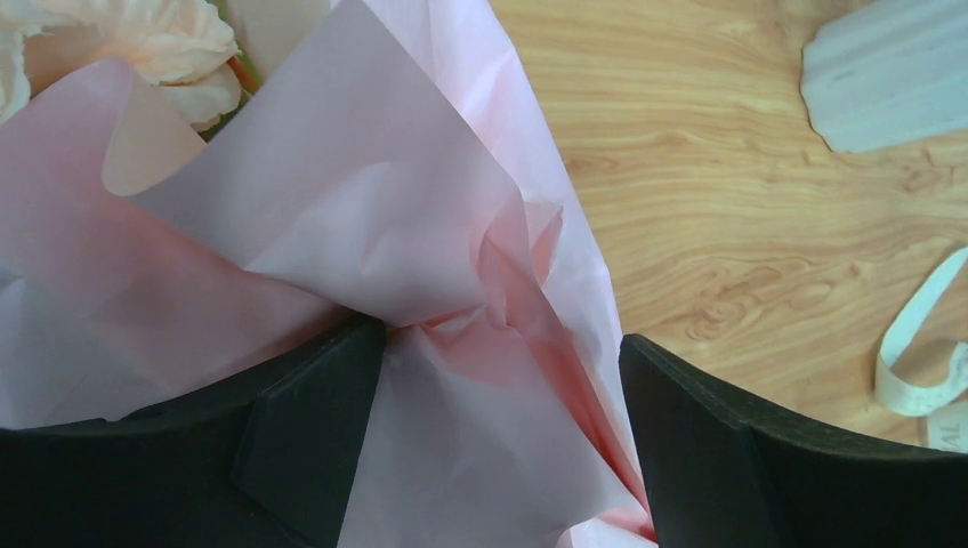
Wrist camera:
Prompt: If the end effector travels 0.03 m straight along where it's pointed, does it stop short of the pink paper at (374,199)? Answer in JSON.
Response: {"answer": false}

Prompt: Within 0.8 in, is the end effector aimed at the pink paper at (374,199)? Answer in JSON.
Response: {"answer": false}

